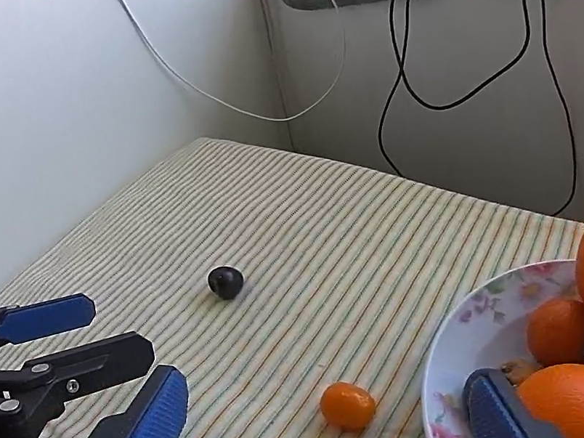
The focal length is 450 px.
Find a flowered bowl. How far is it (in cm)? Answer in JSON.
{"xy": [485, 331], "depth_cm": 23.0}
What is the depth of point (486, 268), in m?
0.292
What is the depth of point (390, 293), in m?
0.291
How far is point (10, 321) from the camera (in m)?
0.189
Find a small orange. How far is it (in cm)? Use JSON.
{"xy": [348, 407], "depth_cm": 21.6}
